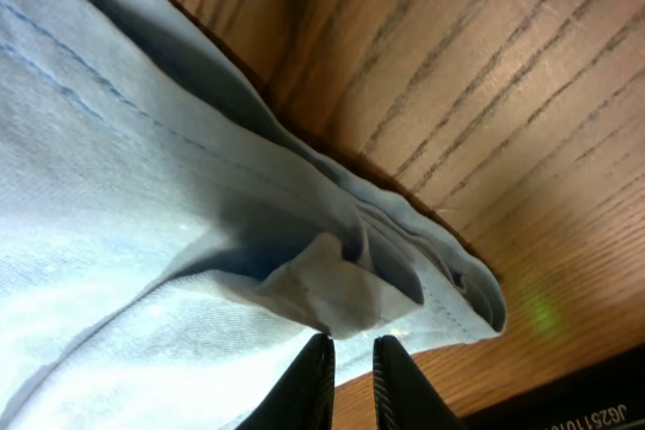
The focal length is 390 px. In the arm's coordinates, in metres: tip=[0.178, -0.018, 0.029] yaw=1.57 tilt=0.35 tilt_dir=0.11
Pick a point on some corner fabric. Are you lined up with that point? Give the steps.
Corner fabric: at (184, 244)
Going straight down, the gripper lands at: (349, 277)
Error right in the picture ~ -0.048 m
Error up in the picture ~ 0.005 m
Picture right, in the arm's axes = (cos(yaw), sin(yaw)) = (cos(1.57), sin(1.57)) = (0.001, 1.000)
Picture up, in the arm's axes = (-sin(yaw), cos(yaw)) = (-1.000, 0.001)
Move = error right * picture right + error up * picture up = -0.048 * (0.001, 1.000) + 0.005 * (-1.000, 0.001) = (-0.005, -0.048) m
Target = tip + move = (0.178, -0.018) + (-0.005, -0.048) = (0.173, -0.066) m
Length of the move = sqrt((-0.005)**2 + (-0.048)**2) = 0.048 m
Lined up (within 0.02 m)? 0.048 >= 0.02, so no
